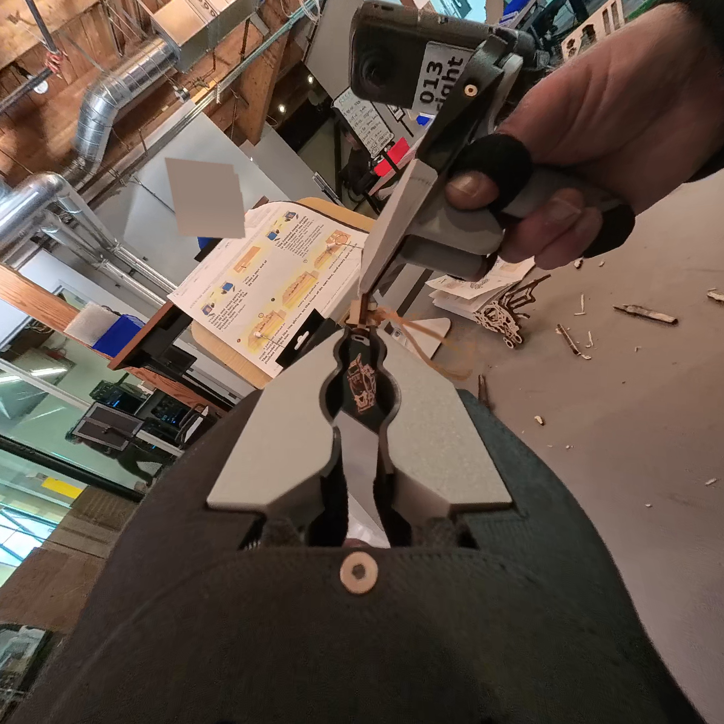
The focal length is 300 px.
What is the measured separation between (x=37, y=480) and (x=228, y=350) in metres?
5.698

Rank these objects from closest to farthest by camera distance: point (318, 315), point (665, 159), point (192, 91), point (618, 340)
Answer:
1. point (665, 159)
2. point (618, 340)
3. point (318, 315)
4. point (192, 91)

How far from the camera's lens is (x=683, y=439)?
0.214m

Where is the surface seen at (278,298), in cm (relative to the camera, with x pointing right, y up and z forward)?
(-13.9, 10.6, 50.2)

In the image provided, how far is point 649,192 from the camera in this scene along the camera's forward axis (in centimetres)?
16.0

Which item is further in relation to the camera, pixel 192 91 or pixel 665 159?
pixel 192 91

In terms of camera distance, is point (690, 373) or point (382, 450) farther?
point (690, 373)

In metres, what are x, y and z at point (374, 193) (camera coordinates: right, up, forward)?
(0.115, 1.531, 2.755)

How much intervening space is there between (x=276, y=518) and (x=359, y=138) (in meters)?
2.027

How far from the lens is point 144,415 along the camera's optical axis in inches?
139.37

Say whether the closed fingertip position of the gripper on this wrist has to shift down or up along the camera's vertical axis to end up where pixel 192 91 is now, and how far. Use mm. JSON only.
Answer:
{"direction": "up", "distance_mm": 3286}

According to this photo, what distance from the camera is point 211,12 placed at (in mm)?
2716

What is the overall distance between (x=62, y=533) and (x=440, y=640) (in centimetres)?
365.5

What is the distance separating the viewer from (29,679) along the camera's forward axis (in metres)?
3.413

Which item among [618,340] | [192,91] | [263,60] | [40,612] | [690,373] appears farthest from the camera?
[263,60]

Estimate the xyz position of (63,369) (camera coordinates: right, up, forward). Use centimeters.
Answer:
(-370.4, -9.6, 377.0)

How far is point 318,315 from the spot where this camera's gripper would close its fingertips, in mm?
291

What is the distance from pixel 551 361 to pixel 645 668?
337 millimetres

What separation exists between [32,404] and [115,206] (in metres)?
2.709

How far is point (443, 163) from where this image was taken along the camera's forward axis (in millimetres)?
142

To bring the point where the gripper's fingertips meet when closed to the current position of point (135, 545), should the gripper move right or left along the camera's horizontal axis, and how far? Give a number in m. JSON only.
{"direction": "left", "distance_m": 0.042}

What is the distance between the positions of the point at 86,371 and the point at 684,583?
5288mm

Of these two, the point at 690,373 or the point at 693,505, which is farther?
the point at 690,373

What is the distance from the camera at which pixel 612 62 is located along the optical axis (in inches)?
5.13

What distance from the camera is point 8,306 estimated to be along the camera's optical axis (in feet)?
9.666

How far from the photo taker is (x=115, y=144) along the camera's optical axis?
3415 mm

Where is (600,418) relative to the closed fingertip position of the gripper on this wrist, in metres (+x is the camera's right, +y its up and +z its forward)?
(0.206, -0.064, 0.110)
